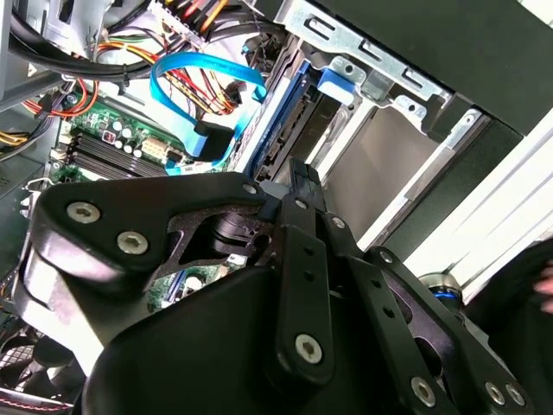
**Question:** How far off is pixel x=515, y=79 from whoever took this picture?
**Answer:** Close to 0.139m.

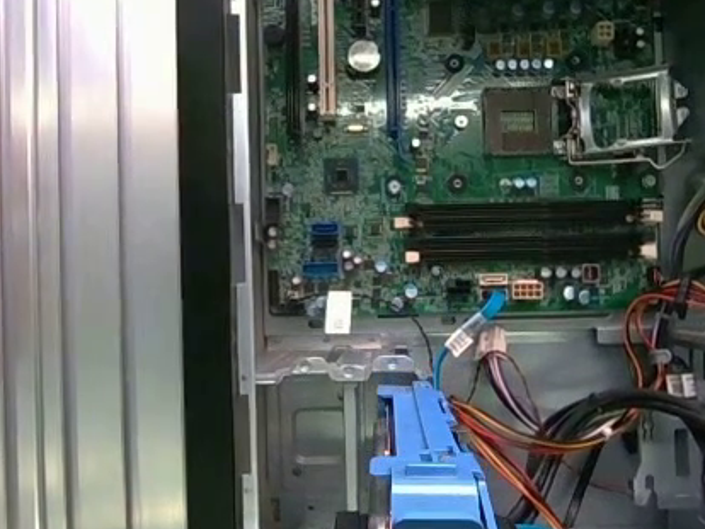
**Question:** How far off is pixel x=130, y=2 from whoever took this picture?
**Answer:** Close to 0.447m.

